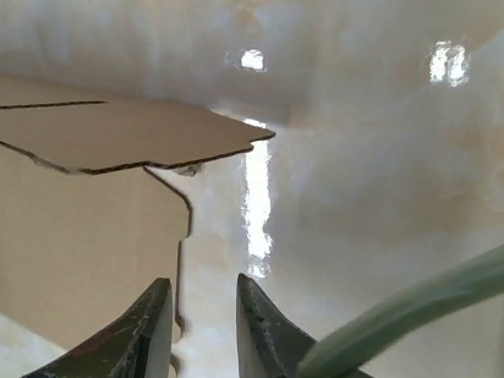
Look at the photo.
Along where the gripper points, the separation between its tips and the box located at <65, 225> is 5.8 cm.
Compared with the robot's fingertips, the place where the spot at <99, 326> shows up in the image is lower.
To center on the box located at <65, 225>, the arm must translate left.
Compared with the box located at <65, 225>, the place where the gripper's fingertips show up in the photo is lower.
